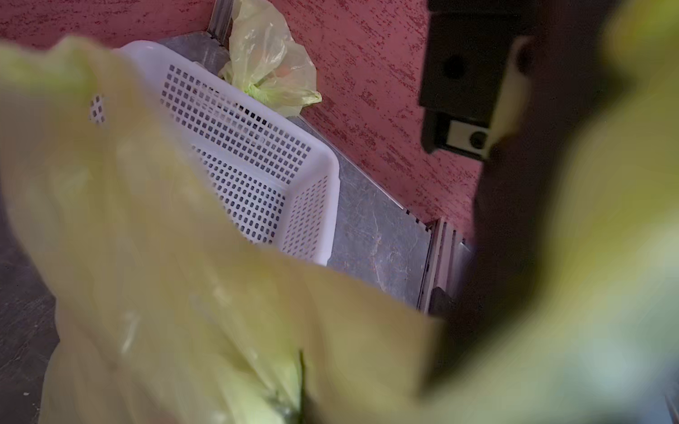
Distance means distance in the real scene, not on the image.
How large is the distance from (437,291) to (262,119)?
0.449m

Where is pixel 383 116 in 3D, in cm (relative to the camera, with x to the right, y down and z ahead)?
(9.6, -21.0, 71.7)

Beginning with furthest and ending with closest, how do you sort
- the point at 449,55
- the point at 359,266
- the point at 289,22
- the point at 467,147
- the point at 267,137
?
the point at 289,22
the point at 359,266
the point at 267,137
the point at 467,147
the point at 449,55

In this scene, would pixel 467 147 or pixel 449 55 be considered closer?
pixel 449 55

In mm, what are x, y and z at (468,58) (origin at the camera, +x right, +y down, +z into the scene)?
(35, -40, 86)

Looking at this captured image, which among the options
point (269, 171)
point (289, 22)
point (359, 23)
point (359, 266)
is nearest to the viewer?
point (269, 171)

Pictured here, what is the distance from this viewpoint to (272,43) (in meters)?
0.572

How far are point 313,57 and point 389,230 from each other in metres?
0.414

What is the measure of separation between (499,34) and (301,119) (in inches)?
27.42

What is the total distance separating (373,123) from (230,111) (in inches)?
14.74

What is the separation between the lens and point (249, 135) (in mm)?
484

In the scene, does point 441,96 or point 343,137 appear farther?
point 343,137

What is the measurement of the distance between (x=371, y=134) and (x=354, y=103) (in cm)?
8.1

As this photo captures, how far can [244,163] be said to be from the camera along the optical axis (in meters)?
0.507

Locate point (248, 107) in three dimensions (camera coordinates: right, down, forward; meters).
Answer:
(-0.146, -0.156, 0.457)

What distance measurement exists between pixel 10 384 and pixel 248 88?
19.57 inches

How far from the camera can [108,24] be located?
46.3 centimetres

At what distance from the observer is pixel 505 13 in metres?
0.075

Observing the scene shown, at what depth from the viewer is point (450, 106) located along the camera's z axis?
0.097m

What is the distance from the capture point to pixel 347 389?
0.204ft

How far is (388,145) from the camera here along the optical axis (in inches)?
29.53

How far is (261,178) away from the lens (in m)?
0.520

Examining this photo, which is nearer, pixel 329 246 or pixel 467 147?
pixel 467 147
